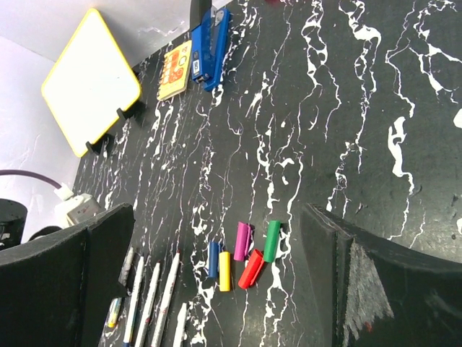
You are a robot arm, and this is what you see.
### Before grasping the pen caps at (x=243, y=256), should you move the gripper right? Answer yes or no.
Yes.

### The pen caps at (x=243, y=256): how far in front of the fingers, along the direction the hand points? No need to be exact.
5 centimeters.

